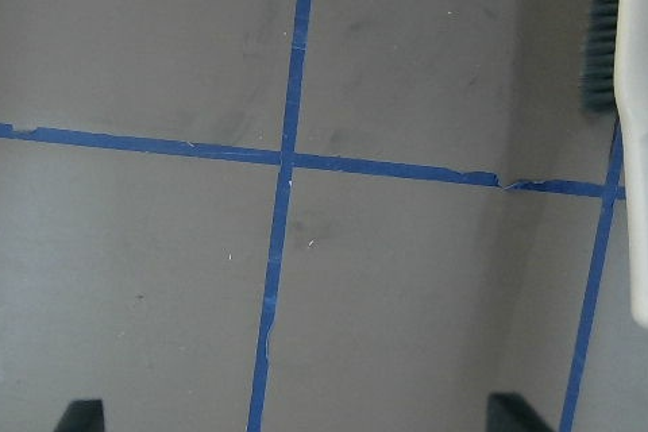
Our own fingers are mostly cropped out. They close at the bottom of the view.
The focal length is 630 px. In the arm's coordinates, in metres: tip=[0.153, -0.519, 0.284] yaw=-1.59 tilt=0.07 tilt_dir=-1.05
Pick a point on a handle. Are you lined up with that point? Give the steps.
Handle: at (645, 164)
Spot straight below the gripper: (244, 239)
Gap right in the picture ≈ 0.248 m
Gap up in the picture ≈ 0.049 m
Picture right, in the arm's axes = (cos(yaw), sin(yaw)) = (cos(-1.59), sin(-1.59)) = (-0.019, -1.000)
Picture up, in the arm's axes = (-sin(yaw), cos(yaw)) = (1.000, -0.019)
Move = gap right × picture right + gap up × picture up = 0.248 × (-0.019, -1.000) + 0.049 × (1.000, -0.019) = (0.044, -0.249) m
New position = tip + move = (0.153, -0.519) + (0.044, -0.249) = (0.197, -0.768) m
Length of the move = √(0.044² + (-0.249)²) = 0.253 m
Lined up (within 0.02 m)? 0.253 ≥ 0.02, so no
